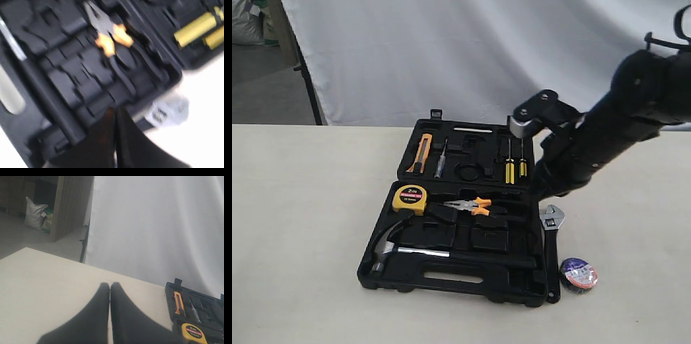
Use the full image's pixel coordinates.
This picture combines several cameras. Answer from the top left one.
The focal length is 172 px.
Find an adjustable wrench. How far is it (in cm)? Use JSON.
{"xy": [167, 111], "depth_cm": 23.1}
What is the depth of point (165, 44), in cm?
22.9
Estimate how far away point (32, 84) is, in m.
0.217
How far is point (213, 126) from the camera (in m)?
0.242
